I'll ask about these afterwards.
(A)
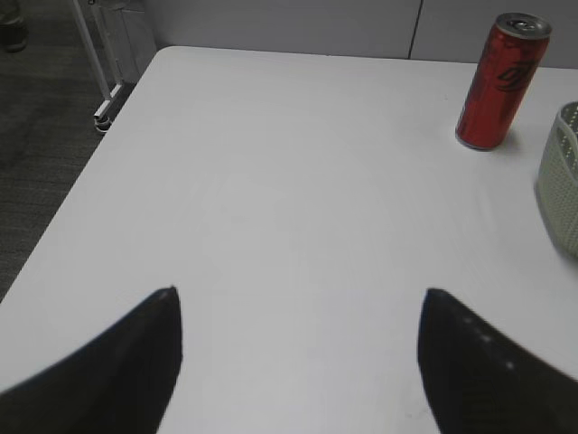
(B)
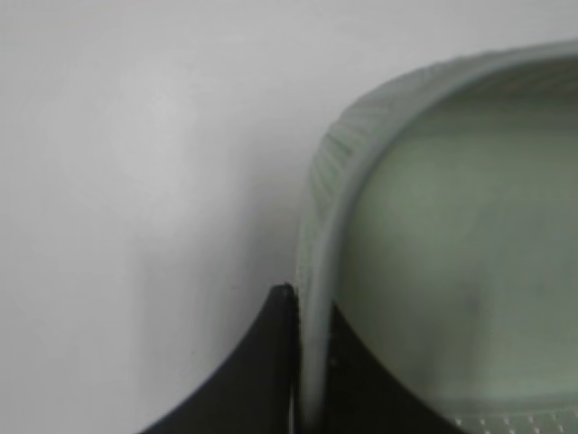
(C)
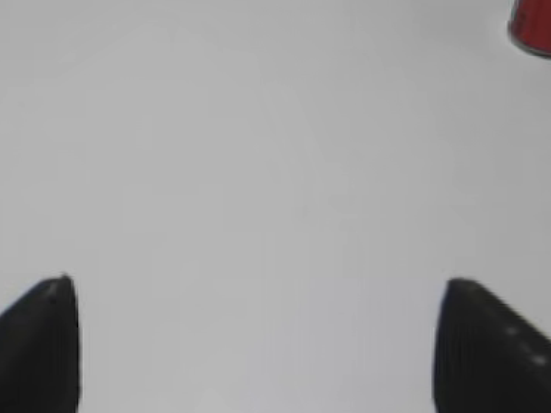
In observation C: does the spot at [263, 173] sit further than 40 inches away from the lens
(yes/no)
No
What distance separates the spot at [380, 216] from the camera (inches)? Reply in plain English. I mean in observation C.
Measured from the camera, the spot at [380, 216] is 17.5 inches away.
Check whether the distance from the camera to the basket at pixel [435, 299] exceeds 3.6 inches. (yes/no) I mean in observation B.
Yes
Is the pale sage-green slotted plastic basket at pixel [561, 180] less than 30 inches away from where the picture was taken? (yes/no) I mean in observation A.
Yes
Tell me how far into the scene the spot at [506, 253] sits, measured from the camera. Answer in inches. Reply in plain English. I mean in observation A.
Measured from the camera, the spot at [506, 253] is 17.0 inches away.
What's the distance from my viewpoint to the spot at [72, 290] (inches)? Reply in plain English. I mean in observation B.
The photo places the spot at [72, 290] at a depth of 8.2 inches.
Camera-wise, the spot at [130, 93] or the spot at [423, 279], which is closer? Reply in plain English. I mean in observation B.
When the spot at [130, 93] and the spot at [423, 279] are compared by distance to the camera, the closer is the spot at [423, 279].
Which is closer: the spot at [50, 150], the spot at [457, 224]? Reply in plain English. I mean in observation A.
Of the two, the spot at [50, 150] and the spot at [457, 224], the one nearest the camera is the spot at [457, 224].
